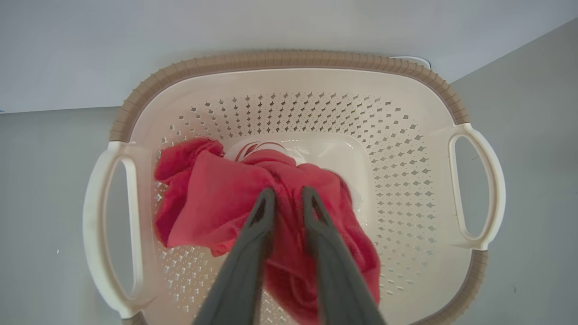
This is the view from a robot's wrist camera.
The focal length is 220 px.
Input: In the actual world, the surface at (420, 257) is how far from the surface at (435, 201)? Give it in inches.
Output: 2.1 in
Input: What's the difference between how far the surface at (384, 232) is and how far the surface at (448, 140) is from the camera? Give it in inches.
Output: 2.3 in
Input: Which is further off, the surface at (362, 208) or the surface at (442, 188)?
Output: the surface at (362, 208)
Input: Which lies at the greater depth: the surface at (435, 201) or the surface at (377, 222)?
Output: the surface at (377, 222)
